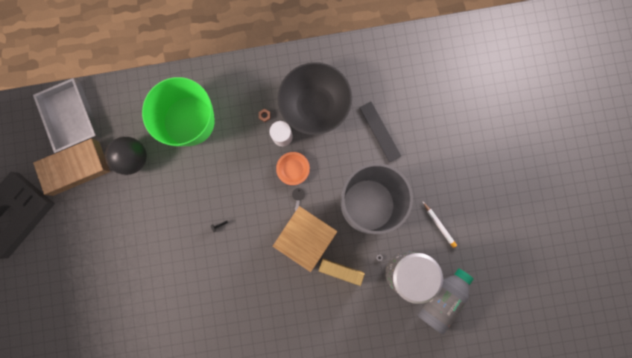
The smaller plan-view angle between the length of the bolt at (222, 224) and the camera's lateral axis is 25°.
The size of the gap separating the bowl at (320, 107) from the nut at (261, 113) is 3.0 cm.
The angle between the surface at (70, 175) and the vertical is 90°.
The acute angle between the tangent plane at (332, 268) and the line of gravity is 90°.
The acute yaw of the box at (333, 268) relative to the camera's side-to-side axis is 19°.
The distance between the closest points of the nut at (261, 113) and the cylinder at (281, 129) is 2.1 cm.
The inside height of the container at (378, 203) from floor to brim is 15.5 cm.
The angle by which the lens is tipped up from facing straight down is 7°.
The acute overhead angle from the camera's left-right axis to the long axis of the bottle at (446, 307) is 54°.
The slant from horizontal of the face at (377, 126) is 0°.
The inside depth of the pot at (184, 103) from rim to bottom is 7.2 cm.
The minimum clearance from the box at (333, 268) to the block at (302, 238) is 0.5 cm.
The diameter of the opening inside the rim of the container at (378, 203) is 9.3 cm.
